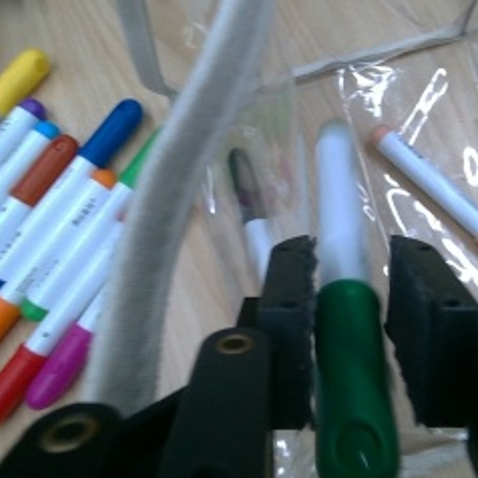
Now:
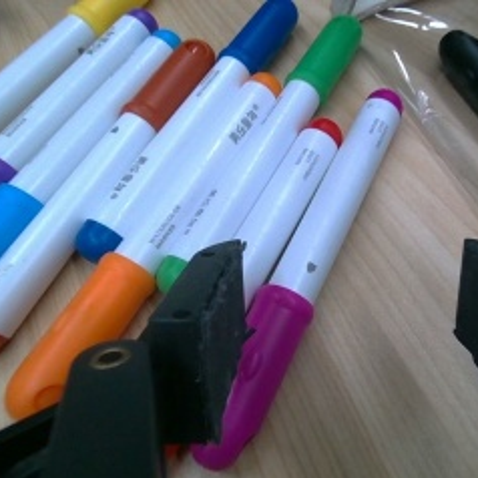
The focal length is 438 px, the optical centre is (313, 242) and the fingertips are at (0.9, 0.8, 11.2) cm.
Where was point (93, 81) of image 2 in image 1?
out of view
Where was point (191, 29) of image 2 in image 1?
[74, 106]
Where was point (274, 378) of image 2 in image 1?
[68, 374]
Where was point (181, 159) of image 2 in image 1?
[42, 235]
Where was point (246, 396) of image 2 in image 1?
[51, 381]
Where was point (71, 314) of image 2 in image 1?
out of view
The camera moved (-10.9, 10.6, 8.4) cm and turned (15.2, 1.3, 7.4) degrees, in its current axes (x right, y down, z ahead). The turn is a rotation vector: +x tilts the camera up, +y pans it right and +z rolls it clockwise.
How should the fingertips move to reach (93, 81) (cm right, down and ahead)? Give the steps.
Match in image 1: out of view, so can't triangulate
Depth by eye ≈ 16.2 cm
Right of the camera = (x - centre x) * depth / focal length = (93 - 313) * 16.2 / 438 = -8.1 cm
Down from the camera = (y - centre y) * depth / focal length = (81 - 242) * 16.2 / 438 = -6.0 cm
Offset = (right, down, depth) - fingertips = (-8.1, -6.0, 16.2) - (0.9, 0.8, 11.2) = (-9.0, -6.8, 5.0) cm
Between the fingers? no
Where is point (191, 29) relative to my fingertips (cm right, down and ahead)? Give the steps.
Match in image 1: (74, 106)
Lens distortion: small
With the camera's turn undone = (74, 106) rotated by (-15.2, -1.3, -7.4) degrees = (62, 256)
Disparity in y = 256 - 29 = 227 px
Pixels from centre = 256 - 242 = 14 px
Depth = (focal length * move down - pixels from centre * move ahead) / disparity = (438 * 10.6 - 14 * 8.4) / 227 = (4642.8 - 117.6) / 227 = 4525.2 / 227 = 19.9 cm
Right of the camera = (x - centre x) * depth / focal length = (191 - 313) * 19.9 / 438 = -5.5 cm
Down from the camera = (y - centre y) * depth / focal length = (29 - 242) * 19.9 / 438 = -9.7 cm
Offset = (right, down, depth) - fingertips = (-5.5, -9.7, 19.9) - (0.9, 0.8, 11.2) = (-6.4, -10.5, 8.7) cm
Between the fingers? no
